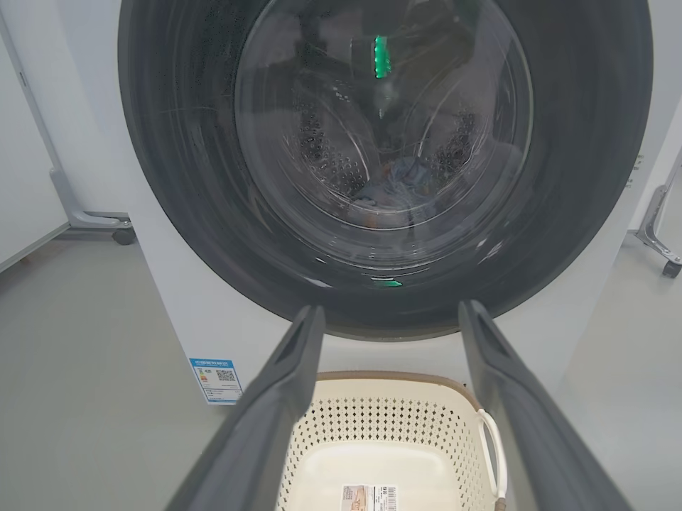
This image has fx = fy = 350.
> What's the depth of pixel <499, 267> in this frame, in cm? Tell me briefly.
About 35.1 centimetres from the camera.
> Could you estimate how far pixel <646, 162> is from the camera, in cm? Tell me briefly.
It's 30.3 centimetres away.
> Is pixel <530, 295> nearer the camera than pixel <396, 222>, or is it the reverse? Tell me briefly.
Pixel <530, 295> is closest.
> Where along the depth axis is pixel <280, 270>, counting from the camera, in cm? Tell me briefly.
It's roughly 39.1 centimetres from the lens.
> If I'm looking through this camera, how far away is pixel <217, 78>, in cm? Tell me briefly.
32.7 centimetres.
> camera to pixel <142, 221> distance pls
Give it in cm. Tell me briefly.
That's 40.3 centimetres.
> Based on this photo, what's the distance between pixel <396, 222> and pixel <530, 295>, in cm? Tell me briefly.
They're about 16.6 centimetres apart.
